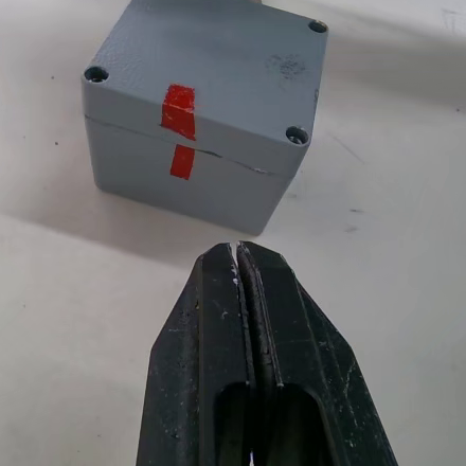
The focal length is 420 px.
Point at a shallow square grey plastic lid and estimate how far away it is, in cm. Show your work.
Location: (250, 56)
Opposite edges: (116, 27), (318, 87)
Size in pixels = √((318 - 116)² + (87 - 27)²) = 211 px
Real size ≈ 7.4 cm
Depth = focal length · real size / size in pixels = 420 · 7.4 / 211 = 14.7 cm
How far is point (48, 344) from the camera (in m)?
0.137
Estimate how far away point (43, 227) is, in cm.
15.9
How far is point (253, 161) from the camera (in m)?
0.139
